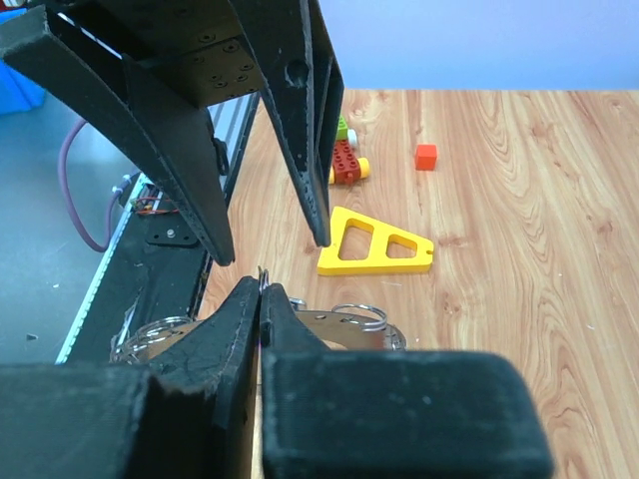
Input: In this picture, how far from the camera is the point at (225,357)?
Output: Looks like 8 centimeters.
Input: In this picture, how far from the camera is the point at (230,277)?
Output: Looks like 50 centimeters.
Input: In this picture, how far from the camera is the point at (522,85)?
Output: Looks like 77 centimeters.
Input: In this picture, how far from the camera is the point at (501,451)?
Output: Looks like 3 centimeters.
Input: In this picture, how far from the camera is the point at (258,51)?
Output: Looks like 13 centimeters.
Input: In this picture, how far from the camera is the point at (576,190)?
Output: Looks like 58 centimeters.
